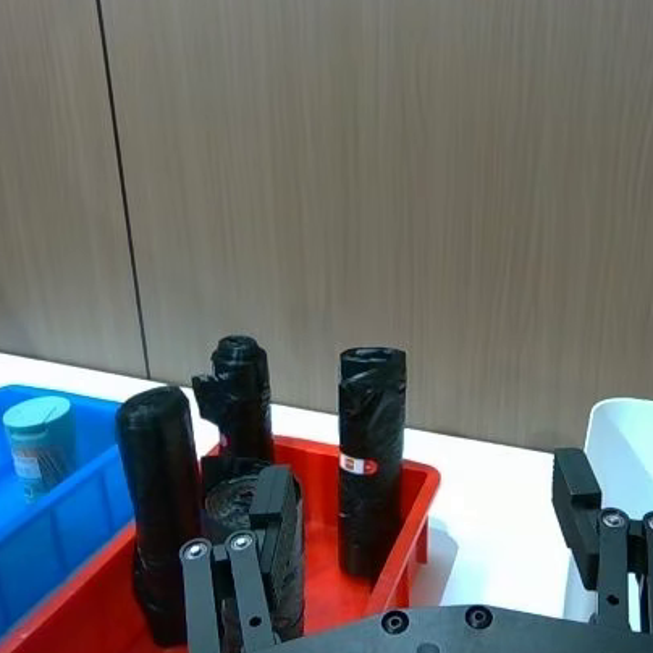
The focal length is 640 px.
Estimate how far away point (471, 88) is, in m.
0.536
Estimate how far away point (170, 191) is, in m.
0.661
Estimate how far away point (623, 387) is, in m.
0.572
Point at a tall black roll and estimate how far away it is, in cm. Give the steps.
Position in the image: (370, 393)
Opposite edges: (371, 348), (371, 577)
Span in the image = 577 - 348 = 229 px
Actual span ≈ 16.3 cm
Depth = focal length · actual span / span in the image = 640 · 16.3 / 229 = 45.6 cm
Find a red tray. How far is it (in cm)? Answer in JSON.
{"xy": [91, 619], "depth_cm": 36.5}
